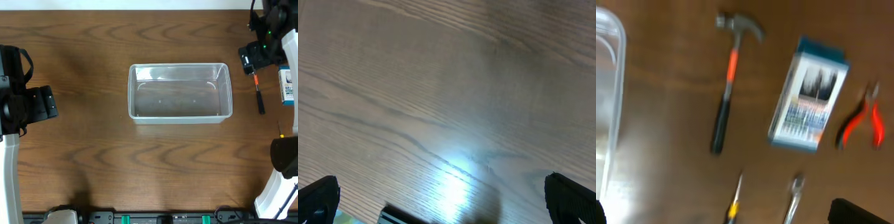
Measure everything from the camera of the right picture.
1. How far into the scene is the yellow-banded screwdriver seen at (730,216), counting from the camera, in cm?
37.1 cm
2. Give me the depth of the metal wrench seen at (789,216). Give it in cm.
40.2 cm
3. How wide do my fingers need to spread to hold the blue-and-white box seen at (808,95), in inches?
3.1 in
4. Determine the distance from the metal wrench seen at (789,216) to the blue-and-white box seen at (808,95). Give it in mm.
207 mm
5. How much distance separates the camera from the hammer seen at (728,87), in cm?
31.6 cm
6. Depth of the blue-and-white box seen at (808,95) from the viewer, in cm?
32.5 cm
